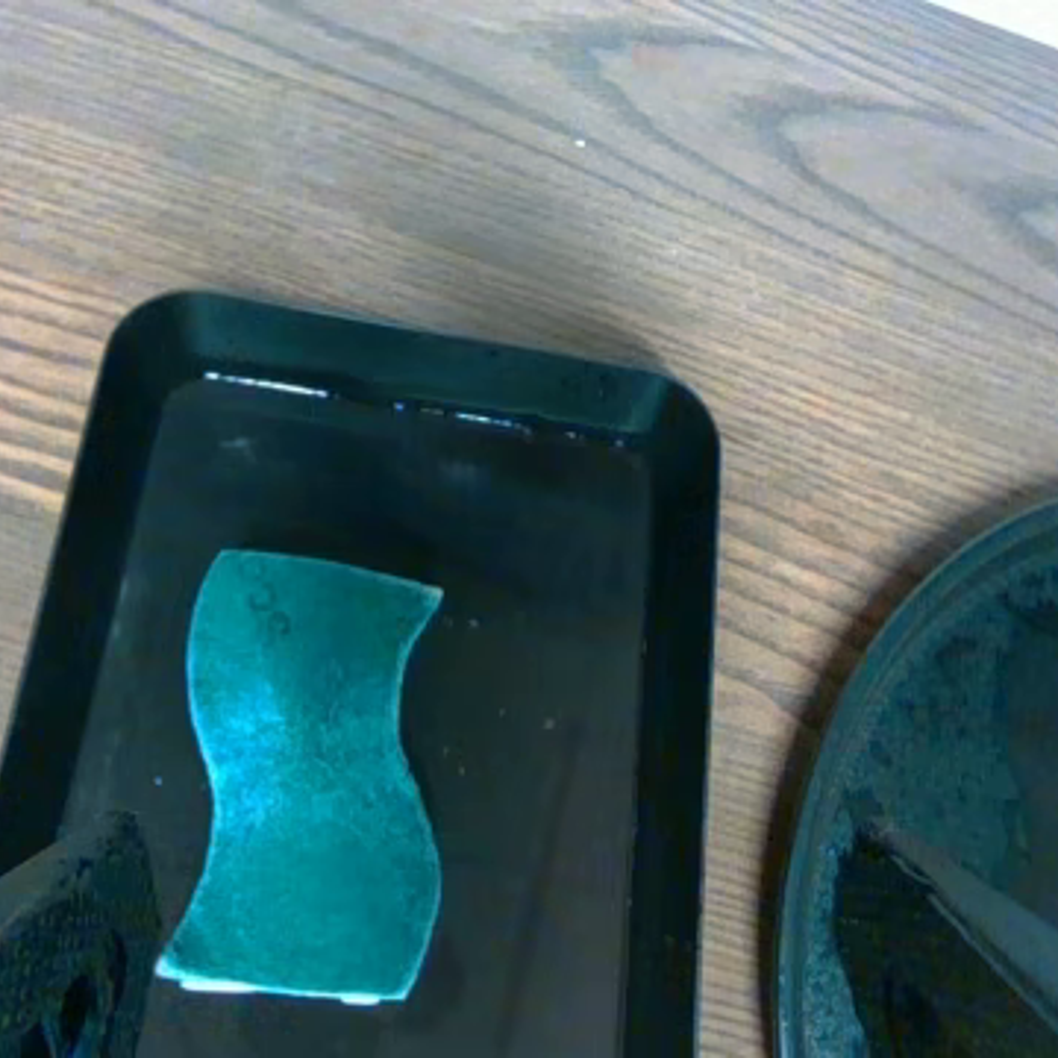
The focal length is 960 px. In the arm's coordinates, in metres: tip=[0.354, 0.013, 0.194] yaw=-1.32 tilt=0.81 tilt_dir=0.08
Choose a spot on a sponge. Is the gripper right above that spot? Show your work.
Sponge: pixel (310, 912)
Where the gripper would land: (376, 863)
Gap right in the picture ≈ -0.017 m
Gap up in the picture ≈ -0.012 m
Picture right, in the arm's axes = (cos(yaw), sin(yaw)) = (cos(-1.32), sin(-1.32)) = (0.248, -0.969)
Picture up, in the arm's axes = (-sin(yaw), cos(yaw)) = (0.969, 0.248)
Move = gap right * picture right + gap up * picture up = -0.017 * (0.248, -0.969) + (-0.012) * (0.969, 0.248) = (-0.016, 0.013) m
New position = tip + move = (0.354, 0.013) + (-0.016, 0.013) = (0.338, 0.026) m
Length of the move = sqrt((-0.016)^2 + 0.013^2) = 0.021 m
Lined up (within 0.02 m)? 0.021 >= 0.02, so no
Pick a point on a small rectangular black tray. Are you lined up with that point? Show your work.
Small rectangular black tray: pixel (495, 471)
Where the gripper would land: (376, 863)
Gap right in the picture ≈ 0.036 m
Gap up in the picture ≈ 0.127 m
Picture right, in the arm's axes = (cos(yaw), sin(yaw)) = (cos(-1.32), sin(-1.32)) = (0.248, -0.969)
Picture up, in the arm's axes = (-sin(yaw), cos(yaw)) = (0.969, 0.248)
Move = gap right * picture right + gap up * picture up = 0.036 * (0.248, -0.969) + 0.127 * (0.969, 0.248) = (0.132, -0.003) m
New position = tip + move = (0.354, 0.013) + (0.132, -0.003) = (0.486, 0.010) m
Length of the move = sqrt(0.132^2 + (-0.003)^2) = 0.132 m
Lined up (within 0.02 m)? 0.132 >= 0.02, so no
